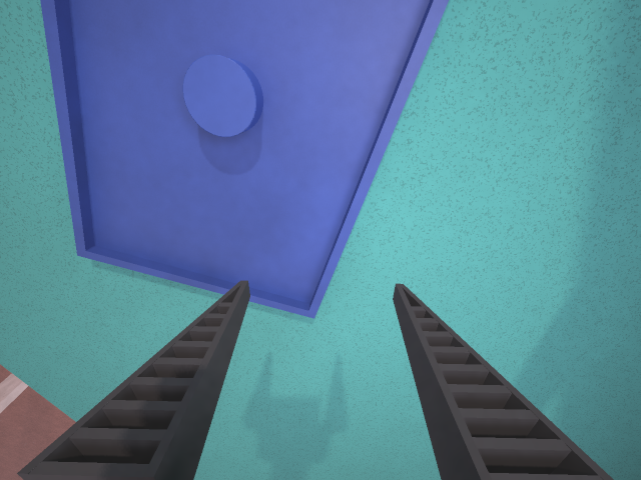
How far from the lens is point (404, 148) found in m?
0.20

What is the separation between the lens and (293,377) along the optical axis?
330mm

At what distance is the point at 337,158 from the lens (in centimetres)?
20.0

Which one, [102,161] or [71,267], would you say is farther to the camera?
[71,267]

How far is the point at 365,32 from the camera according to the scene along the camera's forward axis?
0.16 m

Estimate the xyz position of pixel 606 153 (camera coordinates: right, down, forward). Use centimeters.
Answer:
(20.2, -6.1, 19.3)

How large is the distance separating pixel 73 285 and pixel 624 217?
495 millimetres

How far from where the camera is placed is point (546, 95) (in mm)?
178

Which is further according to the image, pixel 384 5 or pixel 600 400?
pixel 600 400

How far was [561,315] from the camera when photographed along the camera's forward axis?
10.46 inches

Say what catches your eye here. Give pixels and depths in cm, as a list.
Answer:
- tray (253,180): 21.1 cm
- cylinder (222,95): 16.5 cm

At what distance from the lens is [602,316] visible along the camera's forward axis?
0.867 feet

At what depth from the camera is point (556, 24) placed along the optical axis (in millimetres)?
161

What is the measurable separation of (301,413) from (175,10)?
1.399ft

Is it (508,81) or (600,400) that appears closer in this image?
(508,81)

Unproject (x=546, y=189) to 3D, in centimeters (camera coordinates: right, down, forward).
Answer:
(17.2, -3.8, 20.7)

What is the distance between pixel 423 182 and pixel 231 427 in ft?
1.36

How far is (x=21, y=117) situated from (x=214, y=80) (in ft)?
0.52
